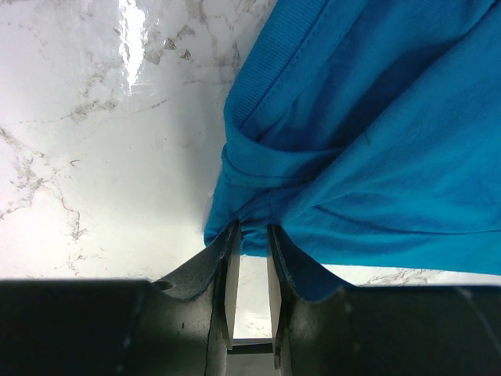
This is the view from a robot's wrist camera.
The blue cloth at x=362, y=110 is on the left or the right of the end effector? right
